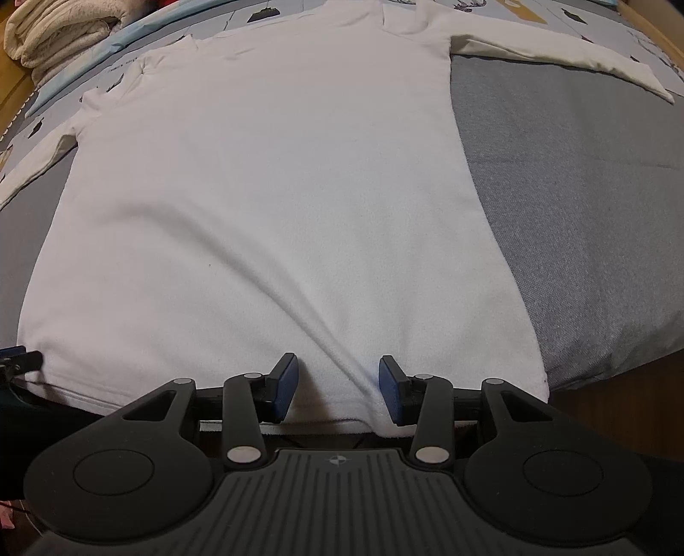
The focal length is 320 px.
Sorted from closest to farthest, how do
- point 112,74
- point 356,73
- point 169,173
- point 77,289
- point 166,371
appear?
point 166,371
point 77,289
point 169,173
point 356,73
point 112,74

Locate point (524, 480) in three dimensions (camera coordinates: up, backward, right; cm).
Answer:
(-3.6, -4.4, 3.5)

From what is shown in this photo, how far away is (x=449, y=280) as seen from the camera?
0.18 m

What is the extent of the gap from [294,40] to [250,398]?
16.95 inches

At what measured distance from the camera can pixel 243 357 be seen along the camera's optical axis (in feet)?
0.50

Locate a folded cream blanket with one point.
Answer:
[55,34]

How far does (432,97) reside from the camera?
0.809ft

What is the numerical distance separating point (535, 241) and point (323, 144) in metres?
0.17

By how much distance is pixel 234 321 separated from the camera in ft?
0.53

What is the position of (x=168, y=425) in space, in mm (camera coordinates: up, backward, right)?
(-32, -63, -40)

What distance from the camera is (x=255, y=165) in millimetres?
230

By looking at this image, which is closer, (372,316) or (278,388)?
(278,388)

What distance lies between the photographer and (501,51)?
26.8 cm

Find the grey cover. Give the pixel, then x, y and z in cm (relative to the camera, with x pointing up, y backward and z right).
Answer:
(576,214), at (5.5, -18.5, 17.6)

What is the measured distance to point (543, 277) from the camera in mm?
173

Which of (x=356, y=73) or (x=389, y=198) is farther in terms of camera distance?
(x=356, y=73)

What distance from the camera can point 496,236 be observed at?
0.615 feet

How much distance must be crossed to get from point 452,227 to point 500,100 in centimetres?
16.8
